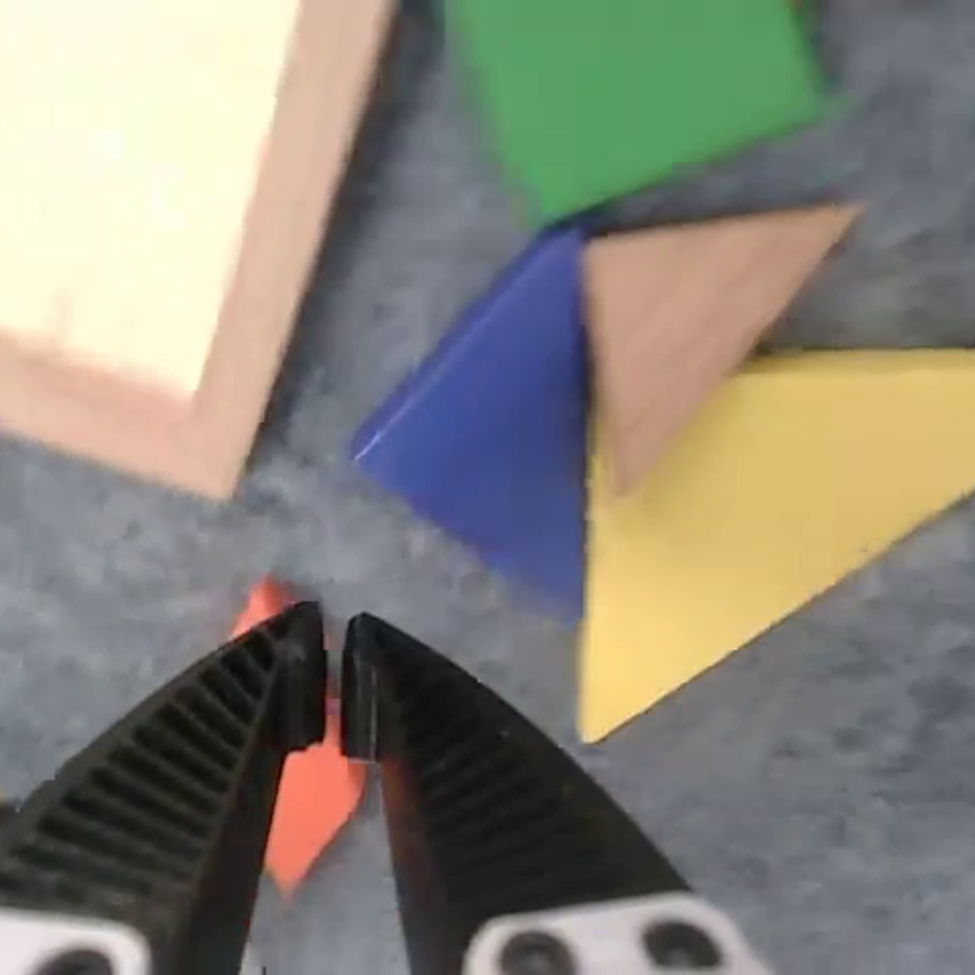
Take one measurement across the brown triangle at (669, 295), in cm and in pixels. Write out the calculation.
Real size ≈ 2.5 cm
Opposite edges: (602, 240), (744, 358)
Size in pixels = sqrt((744 - 602)^2 + (358 - 240)^2) = 185 px
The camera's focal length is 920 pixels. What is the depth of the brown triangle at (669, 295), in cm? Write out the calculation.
Distance = focal length * real size / size in pixels = 920 * 2.5 / 185 = 12.4 cm
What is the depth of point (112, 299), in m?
0.130
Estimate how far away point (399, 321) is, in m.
0.132
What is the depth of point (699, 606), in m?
0.149
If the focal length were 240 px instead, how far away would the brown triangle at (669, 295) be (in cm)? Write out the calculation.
Distance = focal length * real size / size in pixels = 240 * 2.5 / 185 = 3.2 cm
